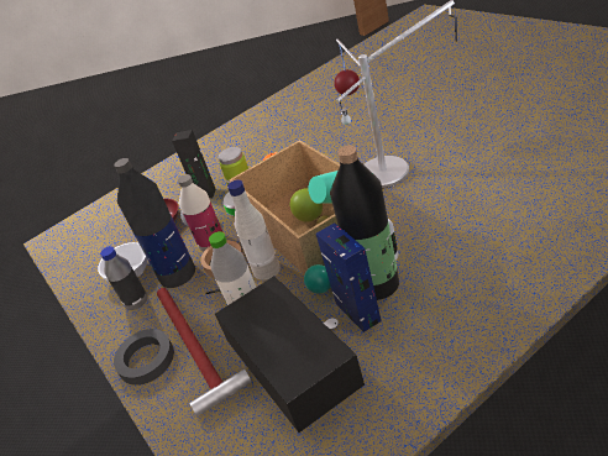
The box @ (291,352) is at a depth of 95.4 centimetres.
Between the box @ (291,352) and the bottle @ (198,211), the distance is 44.4 centimetres.
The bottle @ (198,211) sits 126.3 centimetres from the camera.
